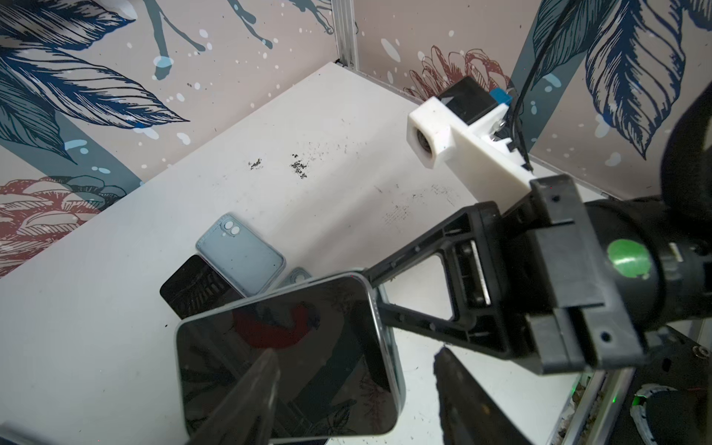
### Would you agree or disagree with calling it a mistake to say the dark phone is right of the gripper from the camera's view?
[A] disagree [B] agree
[B] agree

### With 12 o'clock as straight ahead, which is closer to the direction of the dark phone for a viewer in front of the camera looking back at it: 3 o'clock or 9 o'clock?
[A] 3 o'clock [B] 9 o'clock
[A] 3 o'clock

